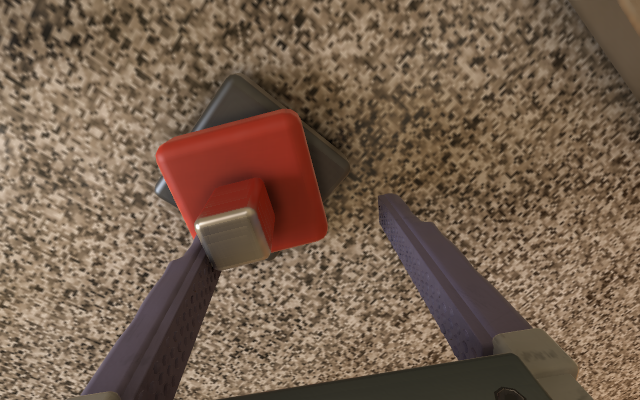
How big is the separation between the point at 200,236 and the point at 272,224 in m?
0.036

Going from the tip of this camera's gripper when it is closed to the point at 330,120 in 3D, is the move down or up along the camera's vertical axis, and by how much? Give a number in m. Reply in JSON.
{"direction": "up", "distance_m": 0.063}

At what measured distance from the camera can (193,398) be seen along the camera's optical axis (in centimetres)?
30.4

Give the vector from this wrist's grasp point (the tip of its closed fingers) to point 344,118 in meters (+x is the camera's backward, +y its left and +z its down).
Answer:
(-0.038, -0.025, -0.065)

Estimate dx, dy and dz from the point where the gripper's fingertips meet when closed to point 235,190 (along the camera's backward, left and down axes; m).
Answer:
(0.025, 0.030, -0.015)

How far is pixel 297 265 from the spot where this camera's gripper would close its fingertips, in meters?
0.093

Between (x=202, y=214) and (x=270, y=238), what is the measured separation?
30mm

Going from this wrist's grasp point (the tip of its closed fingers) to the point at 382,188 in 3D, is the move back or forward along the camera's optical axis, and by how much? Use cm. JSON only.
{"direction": "forward", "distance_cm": 6.1}

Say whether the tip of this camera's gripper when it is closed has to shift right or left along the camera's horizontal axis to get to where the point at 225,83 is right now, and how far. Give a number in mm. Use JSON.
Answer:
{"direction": "left", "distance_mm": 42}

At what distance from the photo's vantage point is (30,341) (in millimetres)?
260

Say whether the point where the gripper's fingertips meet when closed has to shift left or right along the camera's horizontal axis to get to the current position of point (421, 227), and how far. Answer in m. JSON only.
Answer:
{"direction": "right", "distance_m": 0.050}

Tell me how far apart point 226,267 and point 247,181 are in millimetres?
42

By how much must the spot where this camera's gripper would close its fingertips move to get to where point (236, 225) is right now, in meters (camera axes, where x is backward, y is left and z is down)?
(0.045, 0.024, -0.001)

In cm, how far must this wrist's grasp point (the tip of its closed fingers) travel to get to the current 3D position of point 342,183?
6.6

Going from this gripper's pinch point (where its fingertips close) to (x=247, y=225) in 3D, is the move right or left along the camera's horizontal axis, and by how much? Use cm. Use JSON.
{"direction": "left", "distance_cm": 2.0}

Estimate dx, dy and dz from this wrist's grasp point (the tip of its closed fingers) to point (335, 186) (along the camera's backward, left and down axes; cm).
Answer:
(-2.8, -1.9, -1.9)

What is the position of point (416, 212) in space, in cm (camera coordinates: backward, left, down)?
(-23.9, -7.4, 1.0)

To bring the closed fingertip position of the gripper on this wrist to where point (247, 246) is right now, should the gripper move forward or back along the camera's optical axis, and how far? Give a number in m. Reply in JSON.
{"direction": "back", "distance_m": 0.041}

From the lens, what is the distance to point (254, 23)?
7.08 inches

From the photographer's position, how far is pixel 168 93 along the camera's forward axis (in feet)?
0.627
